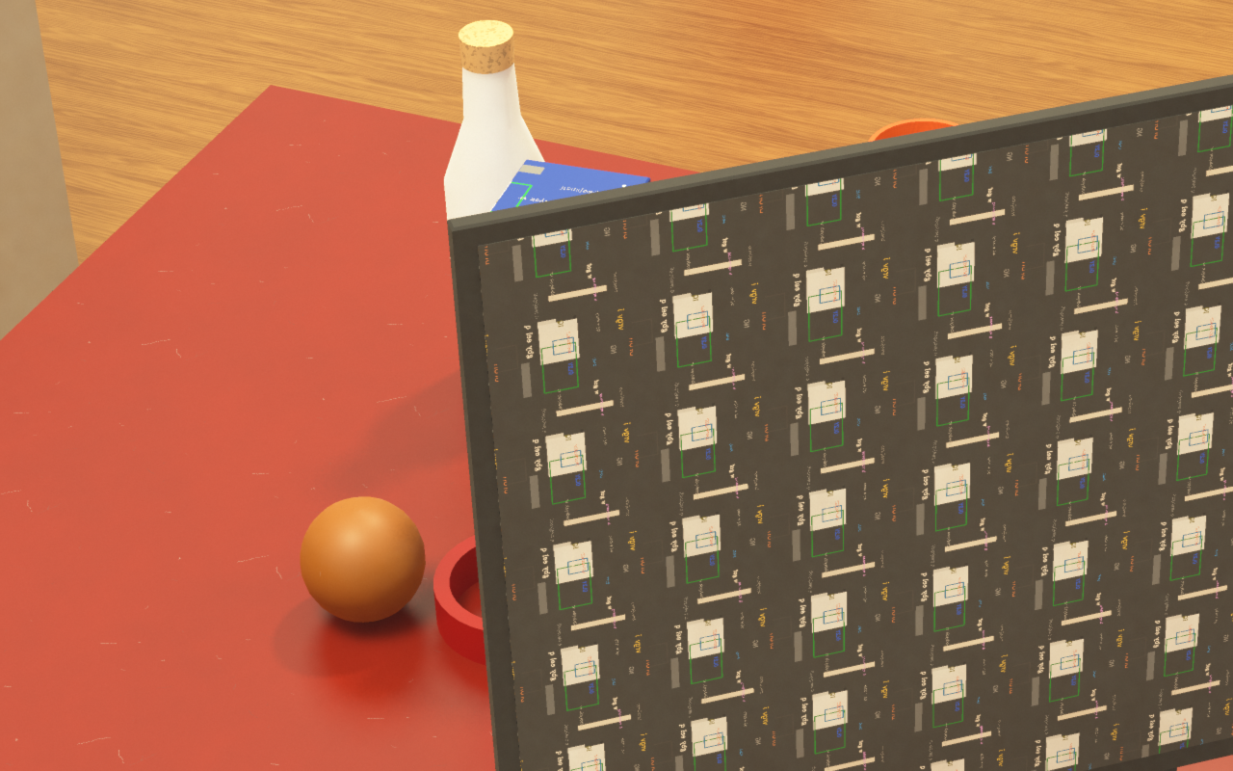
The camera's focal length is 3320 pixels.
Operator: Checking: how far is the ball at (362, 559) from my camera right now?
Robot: 5.7 ft
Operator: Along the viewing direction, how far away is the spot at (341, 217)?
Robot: 6.9 ft
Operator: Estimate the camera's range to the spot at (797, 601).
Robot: 4.4 ft
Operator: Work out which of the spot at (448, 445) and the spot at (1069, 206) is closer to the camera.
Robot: The spot at (1069, 206)
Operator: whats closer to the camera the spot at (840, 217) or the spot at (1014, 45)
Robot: The spot at (840, 217)
